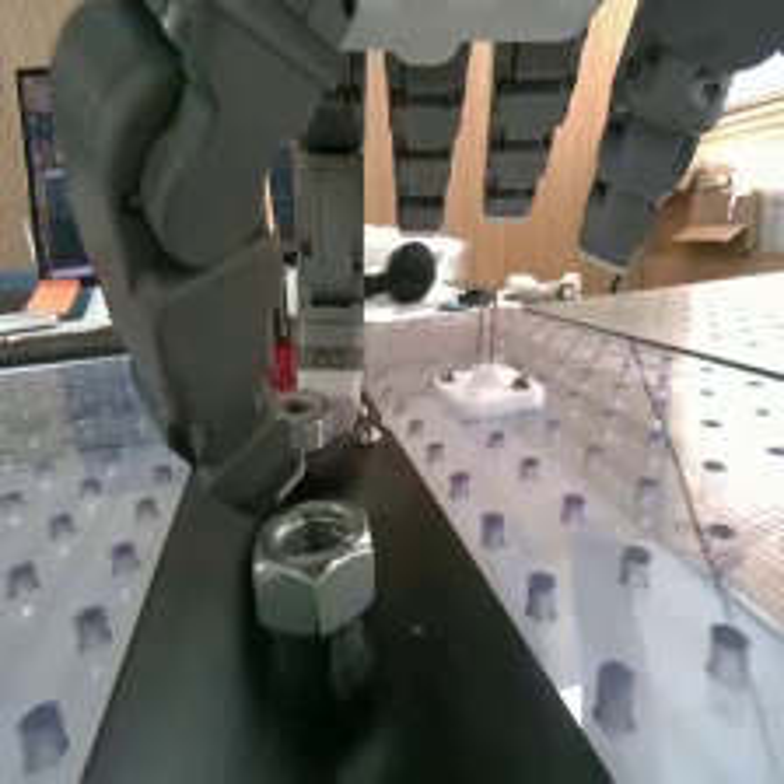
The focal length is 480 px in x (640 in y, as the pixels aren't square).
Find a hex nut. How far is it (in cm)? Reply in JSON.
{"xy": [313, 565], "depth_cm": 7.2}
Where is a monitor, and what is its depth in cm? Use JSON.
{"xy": [57, 246], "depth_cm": 94.2}
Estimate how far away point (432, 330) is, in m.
0.38
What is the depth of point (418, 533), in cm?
11.3
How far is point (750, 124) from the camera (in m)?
2.51
